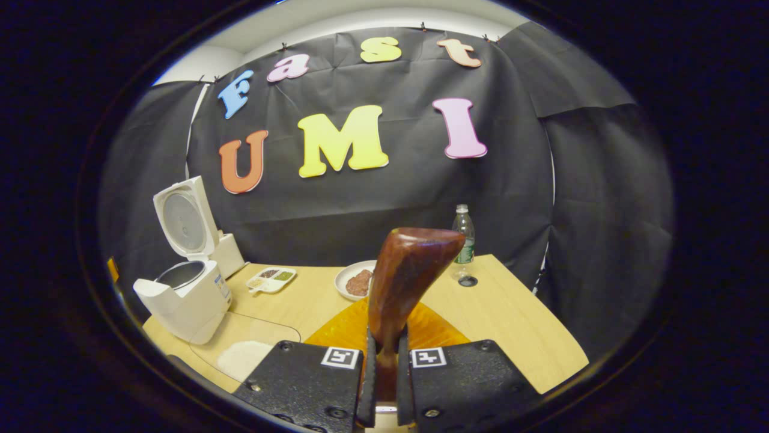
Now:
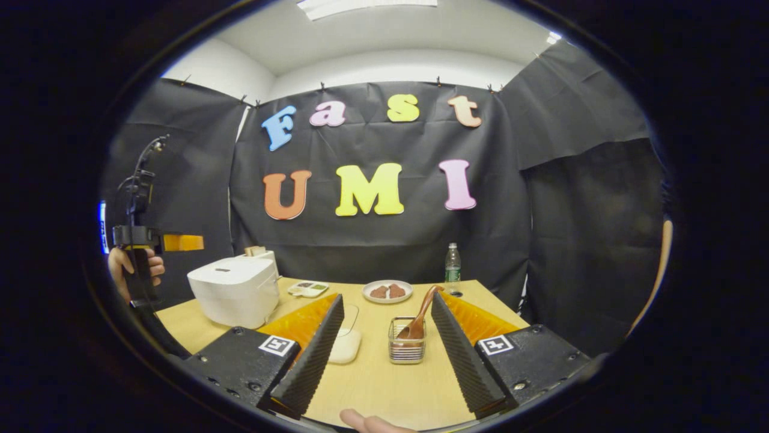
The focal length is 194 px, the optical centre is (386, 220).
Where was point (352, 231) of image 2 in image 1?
[323, 196]
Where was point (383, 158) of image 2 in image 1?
[357, 101]
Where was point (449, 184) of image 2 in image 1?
[449, 126]
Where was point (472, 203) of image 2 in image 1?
[482, 150]
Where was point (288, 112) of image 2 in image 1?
[244, 77]
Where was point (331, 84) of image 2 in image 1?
[294, 42]
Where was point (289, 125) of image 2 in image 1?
[246, 88]
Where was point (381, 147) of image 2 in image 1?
[353, 90]
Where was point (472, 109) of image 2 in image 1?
[468, 51]
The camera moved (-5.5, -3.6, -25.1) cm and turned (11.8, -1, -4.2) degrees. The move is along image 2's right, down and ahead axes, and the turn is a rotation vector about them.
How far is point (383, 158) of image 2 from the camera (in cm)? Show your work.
Same point in image 1: (357, 101)
Lens distortion: too large to triangulate
Estimated depth ≈ 99.7 cm
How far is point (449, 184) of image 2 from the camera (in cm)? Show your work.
Same point in image 1: (449, 126)
Lens distortion: too large to triangulate
Estimated depth ≈ 95.5 cm
